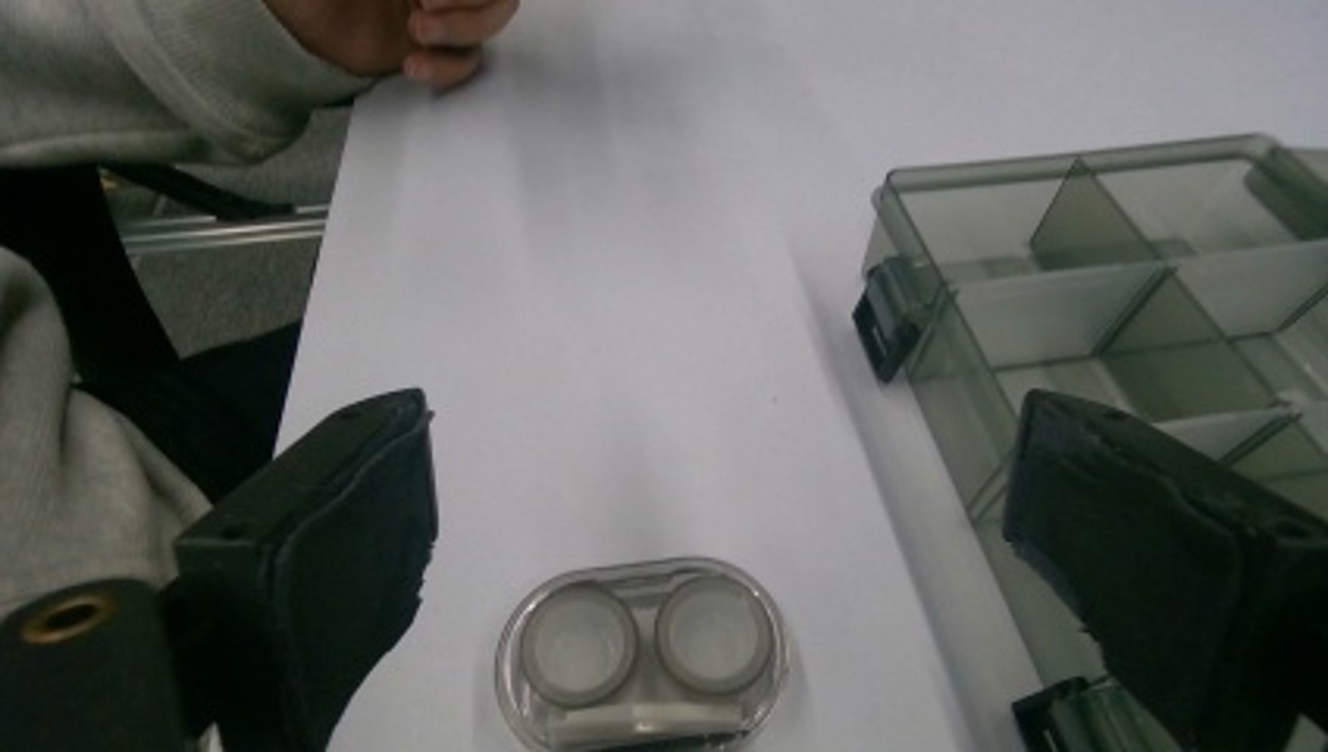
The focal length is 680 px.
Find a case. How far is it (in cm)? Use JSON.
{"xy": [640, 656], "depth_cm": 14.9}
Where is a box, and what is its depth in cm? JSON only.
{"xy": [1132, 283], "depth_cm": 18.7}
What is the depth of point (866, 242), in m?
0.249
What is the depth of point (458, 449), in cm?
19.9
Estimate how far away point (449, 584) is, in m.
0.176
